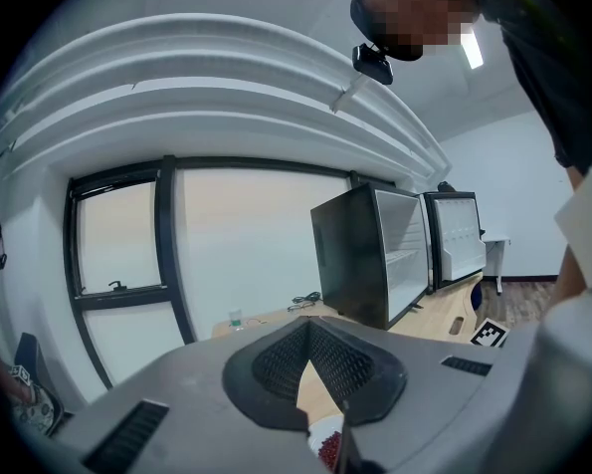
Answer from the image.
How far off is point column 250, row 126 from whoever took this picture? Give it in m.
Point column 250, row 126 sits about 0.828 m away.
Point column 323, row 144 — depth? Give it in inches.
It's 41.8 in away.
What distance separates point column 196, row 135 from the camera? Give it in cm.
74.5 cm from the camera.
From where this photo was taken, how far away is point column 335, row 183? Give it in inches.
57.0 in, roughly.
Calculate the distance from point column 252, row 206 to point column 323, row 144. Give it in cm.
Straight line: 72.9 cm.
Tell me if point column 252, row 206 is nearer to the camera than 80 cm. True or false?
False
